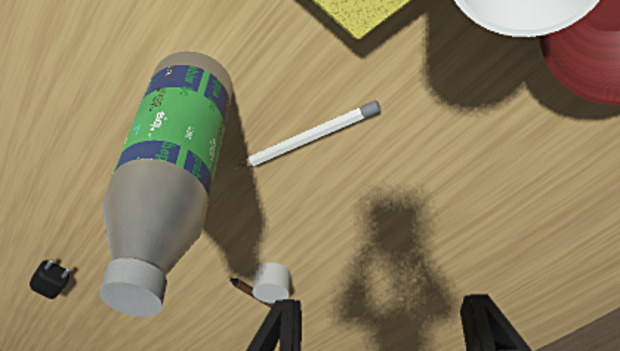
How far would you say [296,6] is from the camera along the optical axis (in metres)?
0.310

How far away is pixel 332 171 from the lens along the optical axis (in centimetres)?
40.6

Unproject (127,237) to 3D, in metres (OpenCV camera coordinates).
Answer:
(-0.084, 0.029, 0.247)

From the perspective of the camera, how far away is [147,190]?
0.838 ft

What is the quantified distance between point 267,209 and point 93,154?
14.2cm

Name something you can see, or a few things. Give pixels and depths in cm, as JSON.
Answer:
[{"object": "plug", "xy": [49, 279], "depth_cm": 49.8}, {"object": "cylinder", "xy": [271, 282], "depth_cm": 47.7}, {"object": "bottle", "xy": [163, 179], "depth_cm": 26.1}, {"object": "pencil", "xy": [312, 134], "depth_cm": 37.0}]

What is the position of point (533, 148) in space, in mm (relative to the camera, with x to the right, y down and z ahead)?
(162, -20, 381)

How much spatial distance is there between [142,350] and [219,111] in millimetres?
435

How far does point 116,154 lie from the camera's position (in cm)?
40.1

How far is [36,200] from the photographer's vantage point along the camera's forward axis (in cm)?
44.4

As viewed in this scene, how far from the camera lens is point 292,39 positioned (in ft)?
1.071

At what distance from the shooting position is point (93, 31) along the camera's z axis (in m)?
0.324

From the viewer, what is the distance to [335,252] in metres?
0.477
